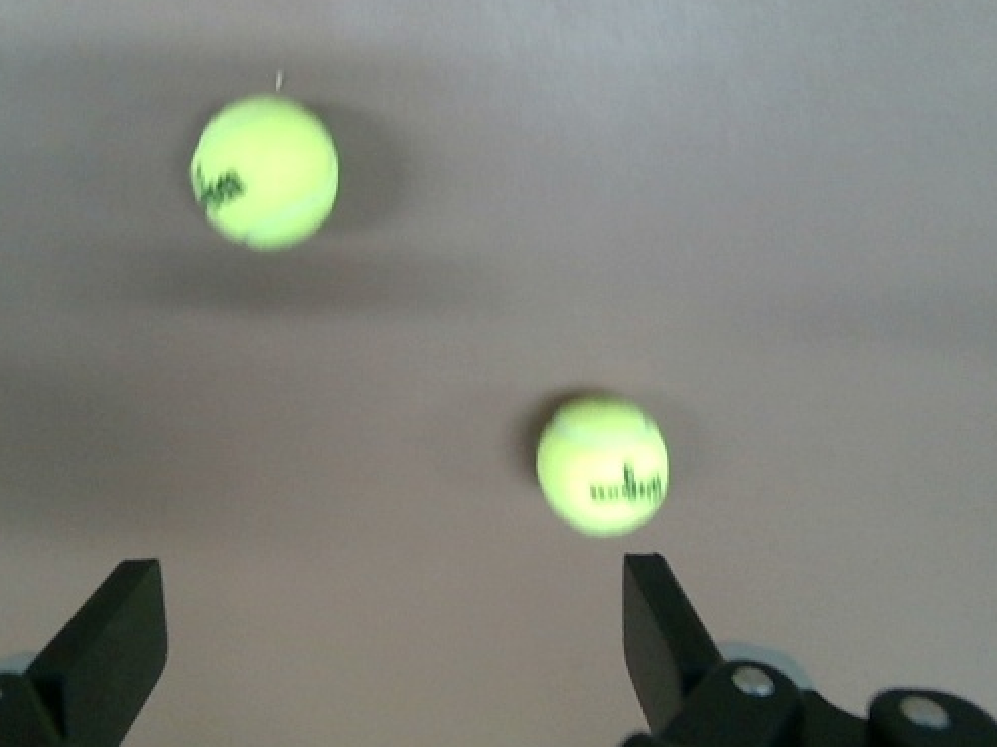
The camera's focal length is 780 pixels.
Hey, how wide's the tennis ball at <264, 164>? In millimeters, please.
=> approximately 65 mm
So how far away from us is the tennis ball at <264, 164> in this picture? In millimeters, please.
=> approximately 339 mm
